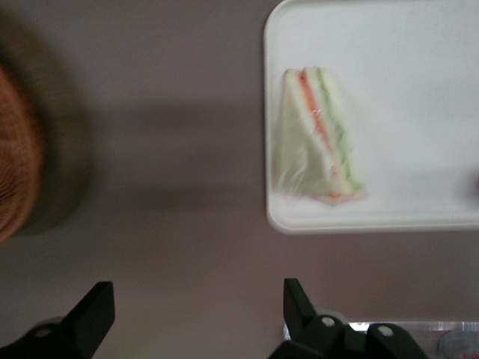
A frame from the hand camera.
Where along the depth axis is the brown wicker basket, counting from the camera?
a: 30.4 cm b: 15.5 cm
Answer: a
